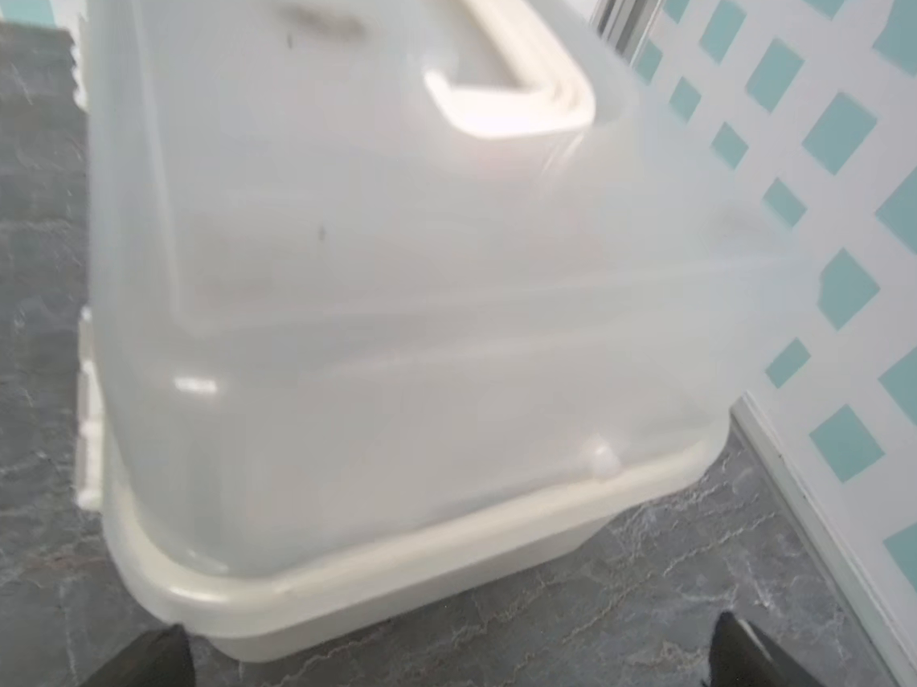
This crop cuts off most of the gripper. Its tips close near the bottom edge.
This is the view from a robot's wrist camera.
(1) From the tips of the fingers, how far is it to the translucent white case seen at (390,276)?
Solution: 65 millimetres
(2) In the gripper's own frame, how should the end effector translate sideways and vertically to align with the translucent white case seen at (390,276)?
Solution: left: 9 millimetres and up: 62 millimetres
